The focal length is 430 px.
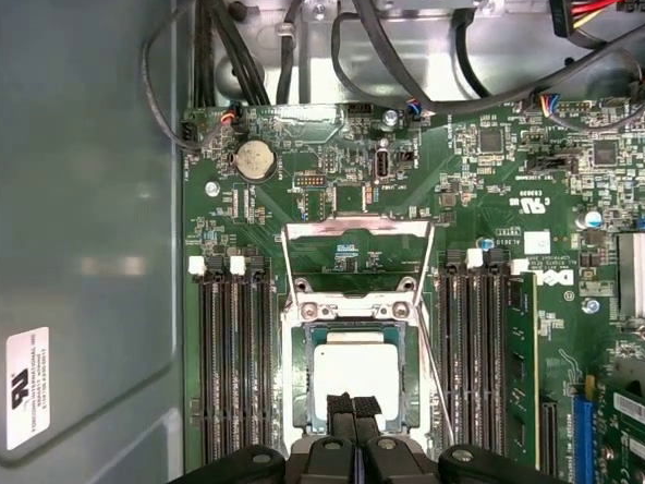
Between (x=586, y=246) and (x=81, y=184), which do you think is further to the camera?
(x=586, y=246)

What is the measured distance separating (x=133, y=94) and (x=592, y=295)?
0.786 ft

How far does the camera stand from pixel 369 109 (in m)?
0.222

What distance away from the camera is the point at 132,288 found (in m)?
0.180

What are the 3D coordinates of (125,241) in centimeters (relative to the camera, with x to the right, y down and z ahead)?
(-8.0, 0.0, 17.6)

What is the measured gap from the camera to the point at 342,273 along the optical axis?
22.4 centimetres

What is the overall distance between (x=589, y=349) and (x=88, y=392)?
228 mm

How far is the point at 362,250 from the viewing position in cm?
22.4

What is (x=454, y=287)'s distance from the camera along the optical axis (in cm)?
21.9

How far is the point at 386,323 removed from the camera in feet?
0.713

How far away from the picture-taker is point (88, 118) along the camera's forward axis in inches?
5.96

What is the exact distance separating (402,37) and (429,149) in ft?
0.228

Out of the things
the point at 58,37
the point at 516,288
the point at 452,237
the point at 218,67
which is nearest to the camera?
the point at 58,37

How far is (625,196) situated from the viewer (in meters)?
0.218

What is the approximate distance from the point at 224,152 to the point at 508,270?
157mm

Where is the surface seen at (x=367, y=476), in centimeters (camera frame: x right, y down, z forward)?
(1.1, 5.8, 10.5)

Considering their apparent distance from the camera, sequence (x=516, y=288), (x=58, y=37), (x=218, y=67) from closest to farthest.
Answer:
(x=58, y=37) < (x=516, y=288) < (x=218, y=67)

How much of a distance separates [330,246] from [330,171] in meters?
0.039

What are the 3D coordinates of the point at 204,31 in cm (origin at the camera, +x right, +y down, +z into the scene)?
(-6.7, -12.0, 24.5)

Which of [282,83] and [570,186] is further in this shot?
[282,83]

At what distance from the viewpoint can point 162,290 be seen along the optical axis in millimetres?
211

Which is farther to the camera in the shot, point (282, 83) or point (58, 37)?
point (282, 83)

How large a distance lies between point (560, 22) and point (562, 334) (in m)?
0.149
